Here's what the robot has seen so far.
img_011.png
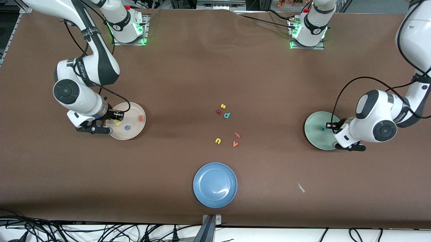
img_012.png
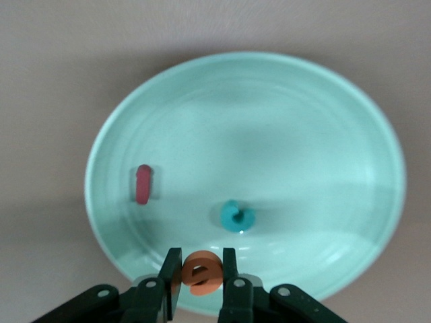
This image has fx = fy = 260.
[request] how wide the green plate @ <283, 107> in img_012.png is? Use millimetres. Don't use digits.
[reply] one hundred eighty-seven millimetres
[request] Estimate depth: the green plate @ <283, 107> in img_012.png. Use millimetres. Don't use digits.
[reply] one hundred fifty-four millimetres
